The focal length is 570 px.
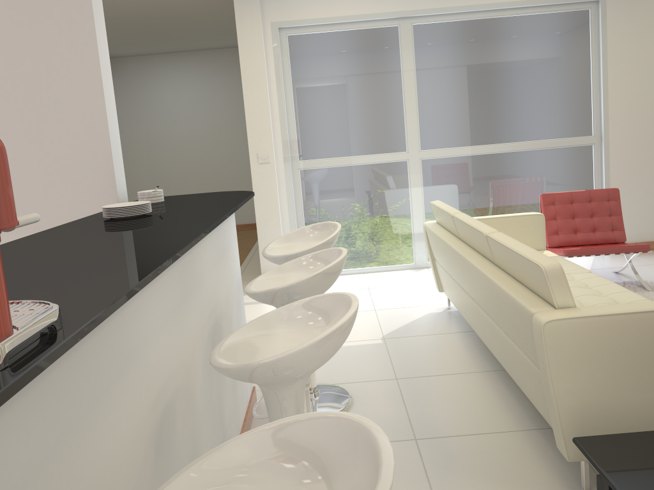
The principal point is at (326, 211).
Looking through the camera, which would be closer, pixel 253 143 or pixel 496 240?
pixel 496 240

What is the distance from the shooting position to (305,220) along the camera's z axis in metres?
6.09

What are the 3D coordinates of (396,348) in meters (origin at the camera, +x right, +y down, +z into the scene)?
(0.48, 0.95, 3.92)

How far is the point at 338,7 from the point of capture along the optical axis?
5.75m

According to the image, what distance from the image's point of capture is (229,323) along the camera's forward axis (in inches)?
107

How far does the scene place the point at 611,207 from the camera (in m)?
5.15

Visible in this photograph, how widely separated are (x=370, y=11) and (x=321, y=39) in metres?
0.57

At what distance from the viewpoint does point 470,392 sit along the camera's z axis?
3179mm

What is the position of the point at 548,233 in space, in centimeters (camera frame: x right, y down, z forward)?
(203, 20, 518)

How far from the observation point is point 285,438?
3.40 feet

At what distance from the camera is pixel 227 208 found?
8.17 ft

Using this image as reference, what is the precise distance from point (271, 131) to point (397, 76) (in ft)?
4.70

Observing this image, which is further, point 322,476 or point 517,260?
point 517,260

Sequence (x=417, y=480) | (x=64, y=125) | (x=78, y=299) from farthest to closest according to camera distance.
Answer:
(x=64, y=125) > (x=417, y=480) > (x=78, y=299)

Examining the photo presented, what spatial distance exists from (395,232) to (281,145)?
1533 millimetres

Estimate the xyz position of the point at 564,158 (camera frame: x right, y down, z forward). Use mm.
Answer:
(2530, -567, 6028)

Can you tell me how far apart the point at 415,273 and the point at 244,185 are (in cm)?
489

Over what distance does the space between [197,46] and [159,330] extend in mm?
8531

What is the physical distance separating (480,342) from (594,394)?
69.4 inches

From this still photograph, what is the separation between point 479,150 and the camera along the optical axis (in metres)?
6.00

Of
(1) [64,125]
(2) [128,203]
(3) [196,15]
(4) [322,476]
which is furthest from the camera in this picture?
(3) [196,15]

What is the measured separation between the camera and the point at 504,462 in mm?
2493

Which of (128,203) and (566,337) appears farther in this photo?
(128,203)
